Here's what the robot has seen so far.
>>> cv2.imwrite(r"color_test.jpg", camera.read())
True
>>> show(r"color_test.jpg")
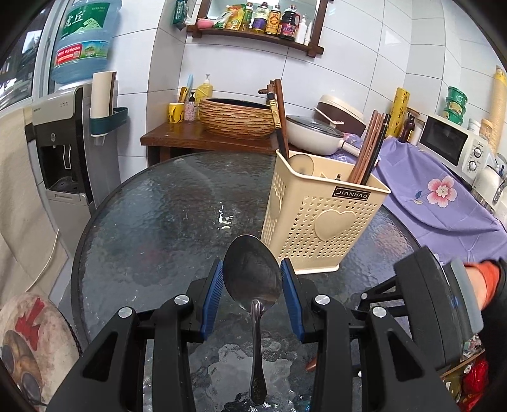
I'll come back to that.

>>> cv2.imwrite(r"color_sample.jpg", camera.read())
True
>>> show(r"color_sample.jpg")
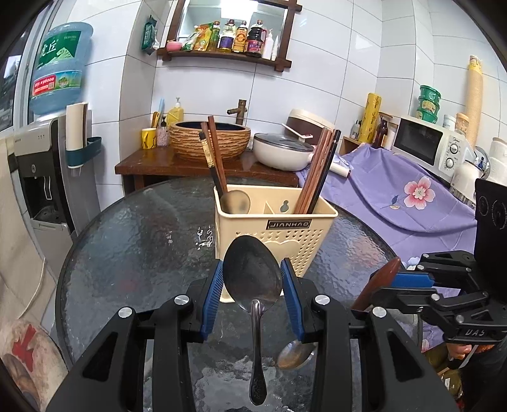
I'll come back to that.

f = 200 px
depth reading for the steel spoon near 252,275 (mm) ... 112
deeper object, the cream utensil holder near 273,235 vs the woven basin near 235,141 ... woven basin
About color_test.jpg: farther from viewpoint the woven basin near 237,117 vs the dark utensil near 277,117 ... woven basin
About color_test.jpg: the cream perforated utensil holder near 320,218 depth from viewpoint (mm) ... 203
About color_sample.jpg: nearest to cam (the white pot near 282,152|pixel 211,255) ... pixel 211,255
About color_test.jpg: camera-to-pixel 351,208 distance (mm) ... 201
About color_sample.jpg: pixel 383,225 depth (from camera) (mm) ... 672
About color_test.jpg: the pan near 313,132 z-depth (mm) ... 705
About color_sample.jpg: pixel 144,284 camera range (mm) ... 257
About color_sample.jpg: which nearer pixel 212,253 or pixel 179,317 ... pixel 179,317
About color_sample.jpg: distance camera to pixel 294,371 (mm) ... 180
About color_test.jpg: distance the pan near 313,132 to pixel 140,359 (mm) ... 808
